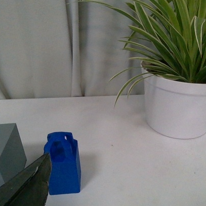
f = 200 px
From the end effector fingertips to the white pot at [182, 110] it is 29.9 centimetres.
